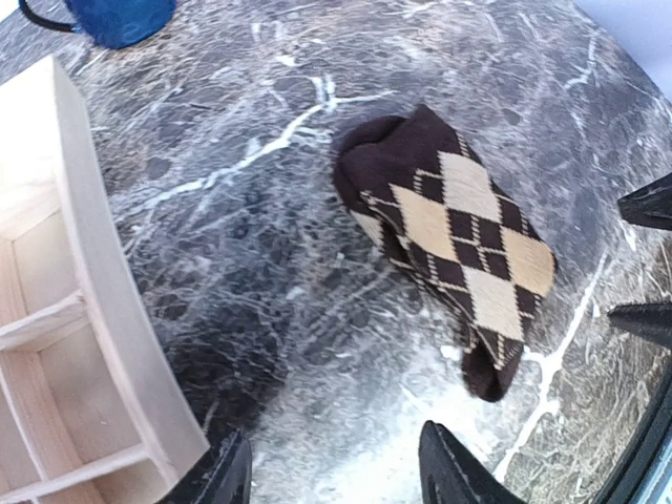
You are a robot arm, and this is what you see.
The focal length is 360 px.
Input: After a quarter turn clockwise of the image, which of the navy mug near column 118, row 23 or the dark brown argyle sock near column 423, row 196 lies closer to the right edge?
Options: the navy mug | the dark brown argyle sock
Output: the navy mug
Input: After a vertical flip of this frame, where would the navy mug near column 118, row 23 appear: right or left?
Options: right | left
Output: left
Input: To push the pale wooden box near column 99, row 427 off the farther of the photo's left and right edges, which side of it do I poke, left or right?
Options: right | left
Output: left
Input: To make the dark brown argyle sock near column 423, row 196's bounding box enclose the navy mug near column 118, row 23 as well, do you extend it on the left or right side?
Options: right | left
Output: left
